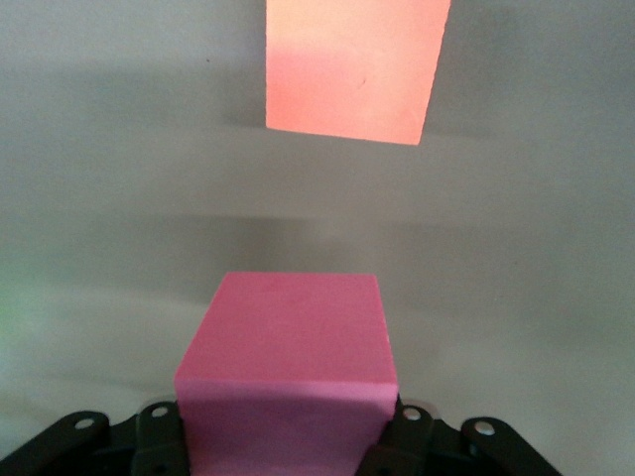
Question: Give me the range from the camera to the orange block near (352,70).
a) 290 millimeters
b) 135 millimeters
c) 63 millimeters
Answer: b

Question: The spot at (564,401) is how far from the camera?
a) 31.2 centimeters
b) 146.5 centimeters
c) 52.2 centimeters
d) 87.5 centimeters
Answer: a

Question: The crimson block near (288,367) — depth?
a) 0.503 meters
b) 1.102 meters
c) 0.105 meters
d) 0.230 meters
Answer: c

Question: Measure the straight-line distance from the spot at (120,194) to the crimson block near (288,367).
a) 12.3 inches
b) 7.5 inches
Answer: b

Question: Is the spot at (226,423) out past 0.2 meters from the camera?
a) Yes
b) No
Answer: b

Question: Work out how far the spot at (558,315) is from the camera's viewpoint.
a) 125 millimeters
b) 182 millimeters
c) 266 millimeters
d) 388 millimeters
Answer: c

